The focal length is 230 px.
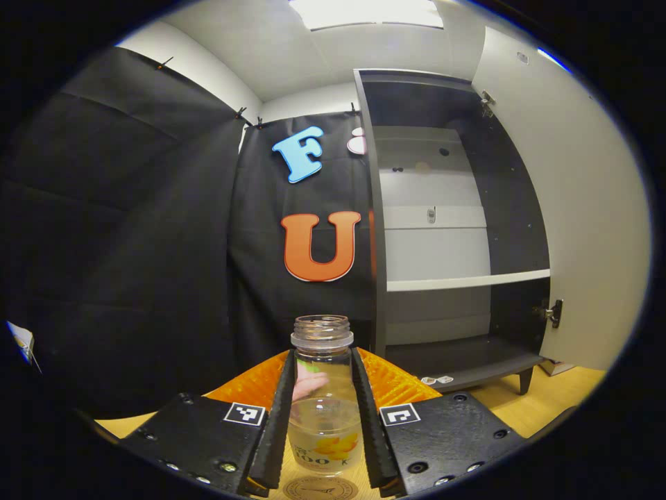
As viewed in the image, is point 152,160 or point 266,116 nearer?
point 152,160

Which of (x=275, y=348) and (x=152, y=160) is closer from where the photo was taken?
(x=152, y=160)

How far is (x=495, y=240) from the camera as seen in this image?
512 millimetres

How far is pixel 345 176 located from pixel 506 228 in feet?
2.173

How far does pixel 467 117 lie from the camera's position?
0.498 m

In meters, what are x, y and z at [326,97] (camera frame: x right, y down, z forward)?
(-0.048, -1.426, 1.428)

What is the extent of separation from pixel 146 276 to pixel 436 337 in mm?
927

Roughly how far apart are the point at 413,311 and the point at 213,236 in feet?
2.556

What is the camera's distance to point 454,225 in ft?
1.898

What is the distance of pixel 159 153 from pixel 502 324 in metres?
1.281

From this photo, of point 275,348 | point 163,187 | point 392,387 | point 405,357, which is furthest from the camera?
point 275,348

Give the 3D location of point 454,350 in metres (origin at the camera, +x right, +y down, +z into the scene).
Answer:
(0.305, 0.284, 0.445)

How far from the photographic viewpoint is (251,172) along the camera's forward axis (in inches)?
36.79

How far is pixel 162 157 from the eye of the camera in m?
0.574

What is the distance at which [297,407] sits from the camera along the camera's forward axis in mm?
90

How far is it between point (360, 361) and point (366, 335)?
68.7cm

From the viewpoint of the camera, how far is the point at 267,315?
2.764 ft

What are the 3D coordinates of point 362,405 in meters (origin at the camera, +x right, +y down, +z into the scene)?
(0.013, 0.078, 0.075)

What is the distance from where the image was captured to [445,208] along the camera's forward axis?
23.22 inches

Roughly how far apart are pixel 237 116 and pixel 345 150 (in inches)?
24.65

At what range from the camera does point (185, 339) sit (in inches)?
24.26

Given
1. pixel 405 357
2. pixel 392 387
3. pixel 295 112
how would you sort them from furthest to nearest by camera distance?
pixel 295 112
pixel 405 357
pixel 392 387

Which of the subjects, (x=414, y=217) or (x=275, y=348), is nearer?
(x=414, y=217)
